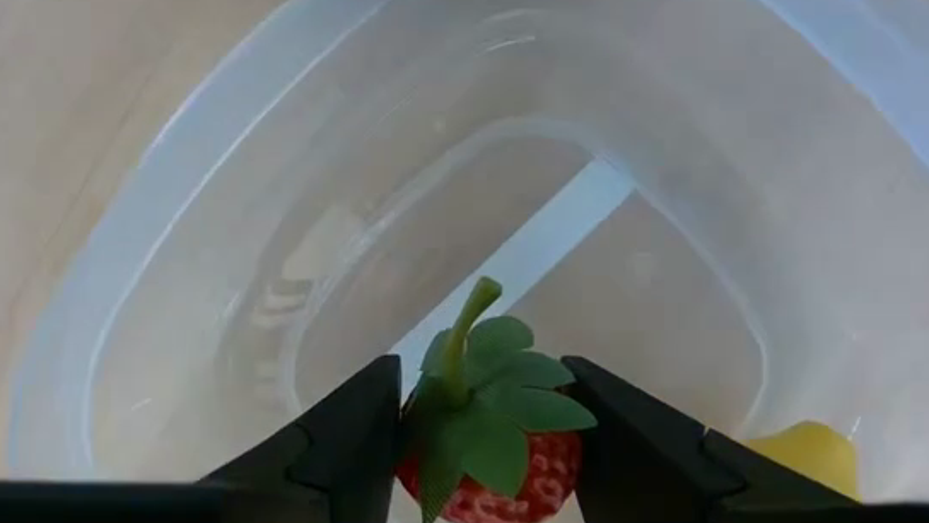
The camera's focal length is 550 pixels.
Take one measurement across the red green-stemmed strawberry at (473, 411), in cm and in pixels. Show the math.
Actual span ≈ 2.9 cm
Edge pixels: (415, 388), (580, 454)
Span in pixels = √((580 - 415)² + (454 - 388)²) = 178 px
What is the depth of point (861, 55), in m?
0.137
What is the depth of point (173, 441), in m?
0.143
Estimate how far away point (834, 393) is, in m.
0.144
